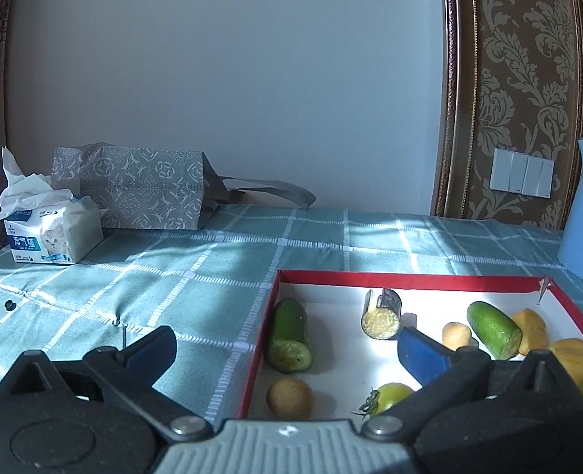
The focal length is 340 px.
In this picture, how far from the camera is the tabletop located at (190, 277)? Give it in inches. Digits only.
14.8
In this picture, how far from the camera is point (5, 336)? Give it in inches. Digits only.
9.3
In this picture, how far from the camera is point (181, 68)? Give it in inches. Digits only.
27.0
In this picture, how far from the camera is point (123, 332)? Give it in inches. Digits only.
10.7
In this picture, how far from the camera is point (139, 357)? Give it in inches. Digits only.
4.0
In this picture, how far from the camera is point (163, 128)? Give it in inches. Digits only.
29.1
